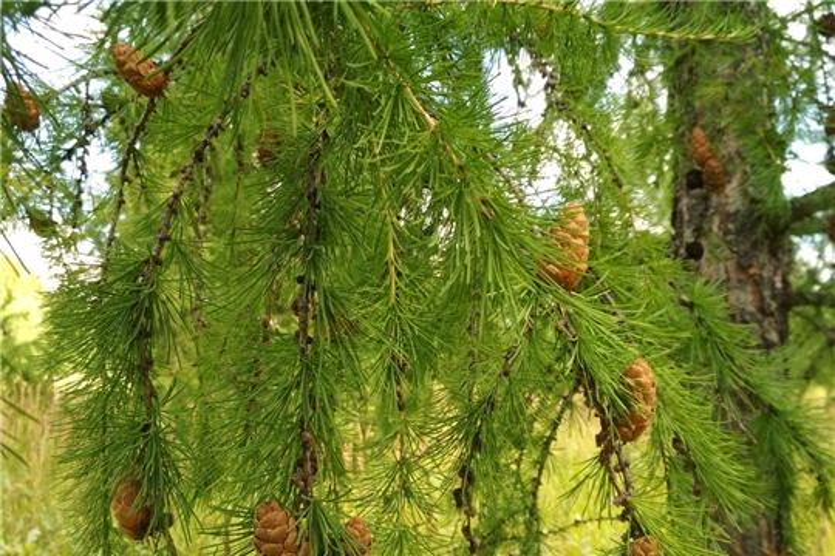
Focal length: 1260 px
**Question:** Along its longest axis, how long is the brown pine cone at [569, 249]?
(A) 3.4 cm
(B) 5.0 cm
(C) 2.3 cm
(D) 7.3 cm
**Answer:** A

**Question:** What's the distance to the brown pine cone at [569, 249] from the camera position?
(A) 33.8 cm
(B) 50.2 cm
**Answer:** B

